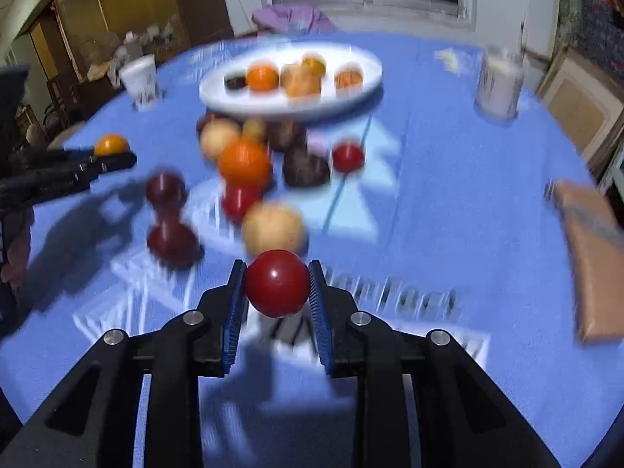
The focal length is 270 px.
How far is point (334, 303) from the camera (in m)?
0.085
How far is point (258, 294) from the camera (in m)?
0.109
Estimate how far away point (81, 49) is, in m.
1.337
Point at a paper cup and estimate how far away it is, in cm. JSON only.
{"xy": [137, 75], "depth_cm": 38.0}
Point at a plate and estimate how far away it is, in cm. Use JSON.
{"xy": [306, 107], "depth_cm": 25.9}
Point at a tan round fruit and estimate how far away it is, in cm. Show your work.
Location: (270, 226)
Edges: (242, 230), (304, 226)
Apparent size = sqrt((304 - 242)**2 + (230 - 226)**2) = 62 px
Actual size ~ 4.1 cm
Depth = focal length * actual size / apparent size = 270 * 4.1 / 62 = 17.9 cm
